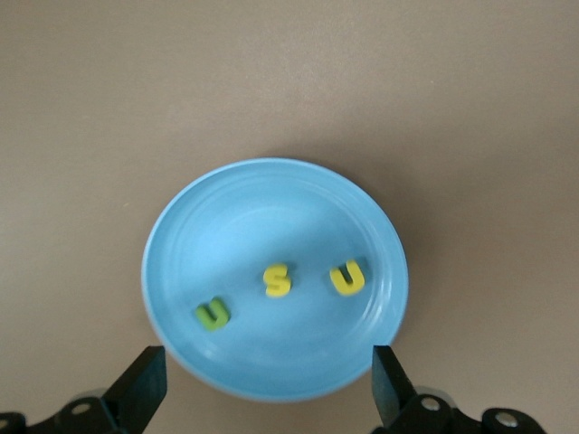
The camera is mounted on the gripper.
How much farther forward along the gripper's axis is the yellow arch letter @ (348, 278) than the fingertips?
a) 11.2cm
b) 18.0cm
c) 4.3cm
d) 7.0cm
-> a
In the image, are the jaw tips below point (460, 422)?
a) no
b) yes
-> a
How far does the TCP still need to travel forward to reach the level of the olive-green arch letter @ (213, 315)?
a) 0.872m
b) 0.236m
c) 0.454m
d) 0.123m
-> d
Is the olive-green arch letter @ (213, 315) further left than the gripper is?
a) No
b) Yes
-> b
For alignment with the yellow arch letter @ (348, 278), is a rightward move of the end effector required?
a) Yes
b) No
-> a
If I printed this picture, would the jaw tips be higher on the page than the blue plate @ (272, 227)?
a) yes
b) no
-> b
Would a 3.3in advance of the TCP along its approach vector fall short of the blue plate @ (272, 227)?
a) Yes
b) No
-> a
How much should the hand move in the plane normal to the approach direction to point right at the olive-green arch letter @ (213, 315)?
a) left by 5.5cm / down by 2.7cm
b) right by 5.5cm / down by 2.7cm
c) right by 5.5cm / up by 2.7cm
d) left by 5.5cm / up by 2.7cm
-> a
